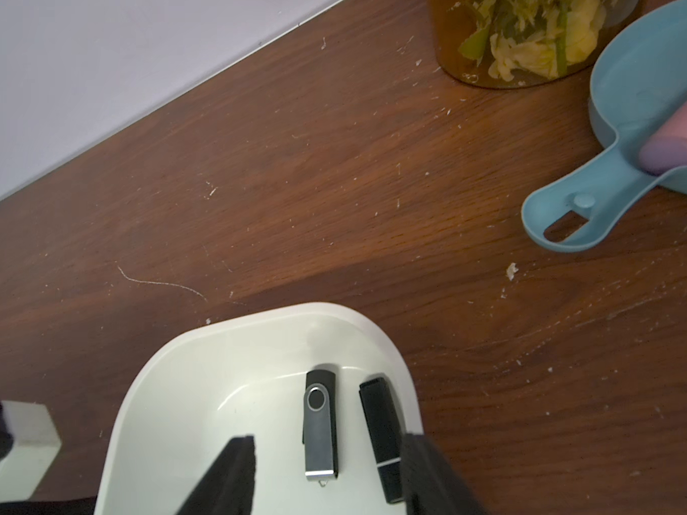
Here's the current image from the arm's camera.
### Tool tip moves 20in along its heading. Still short of the teal dustpan afterwards?
no

### From the wrist camera, does the teal dustpan show up left or right of the gripper?
right

### Is it an upward or downward move in the gripper's image to point at the teal dustpan?
up

